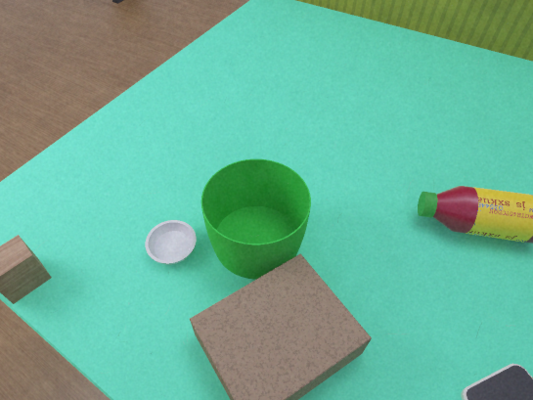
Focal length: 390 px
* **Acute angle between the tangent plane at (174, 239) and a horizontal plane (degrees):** 0
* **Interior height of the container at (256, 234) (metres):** 0.080
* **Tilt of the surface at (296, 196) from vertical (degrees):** 3
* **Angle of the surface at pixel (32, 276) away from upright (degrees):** 0
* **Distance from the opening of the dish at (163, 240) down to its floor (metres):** 0.011
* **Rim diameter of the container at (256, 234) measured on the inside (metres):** 0.114
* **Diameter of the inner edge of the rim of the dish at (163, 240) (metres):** 0.054
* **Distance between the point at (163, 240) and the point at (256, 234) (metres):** 0.115
